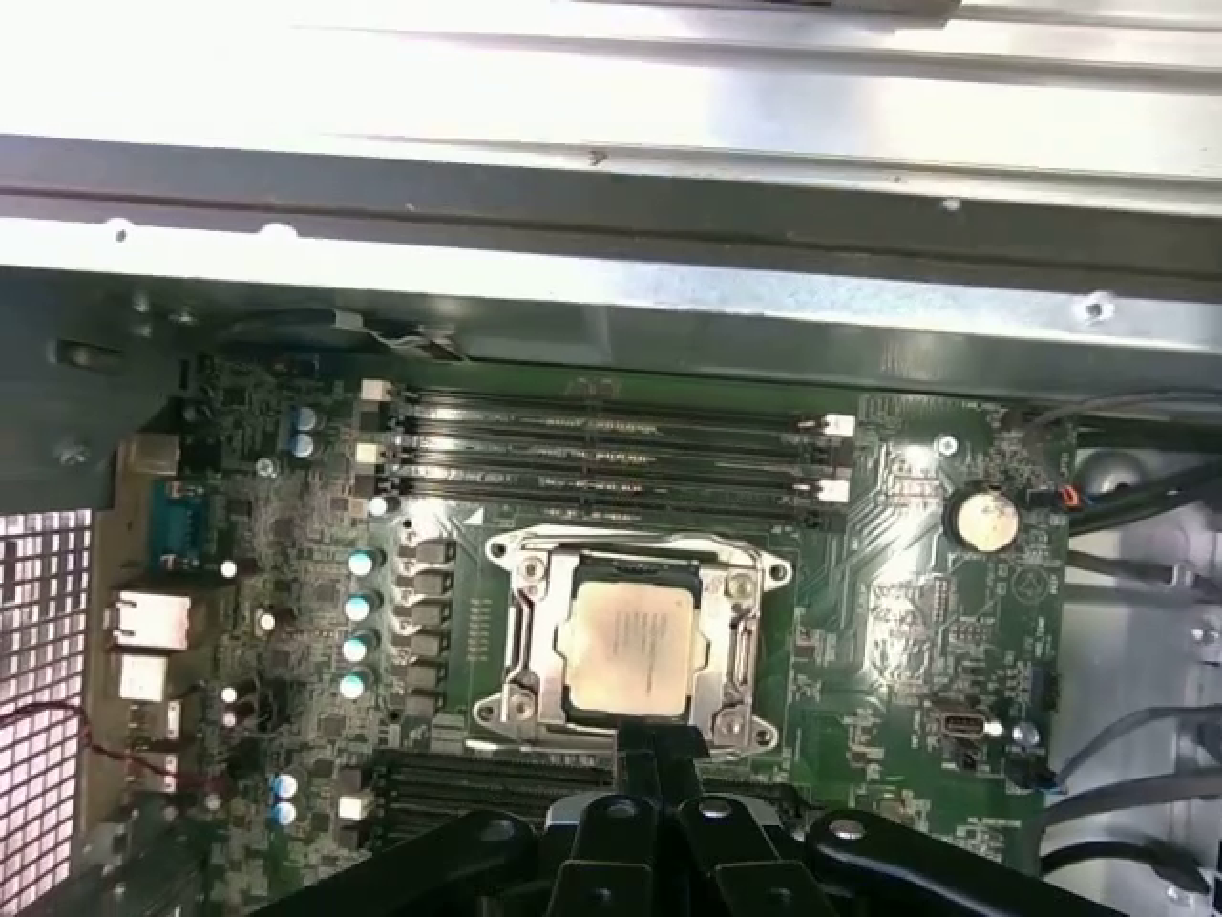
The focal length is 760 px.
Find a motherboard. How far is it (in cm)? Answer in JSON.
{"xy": [485, 562], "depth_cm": 26.1}
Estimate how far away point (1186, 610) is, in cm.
26.7
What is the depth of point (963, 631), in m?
0.256
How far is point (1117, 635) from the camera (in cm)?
26.9
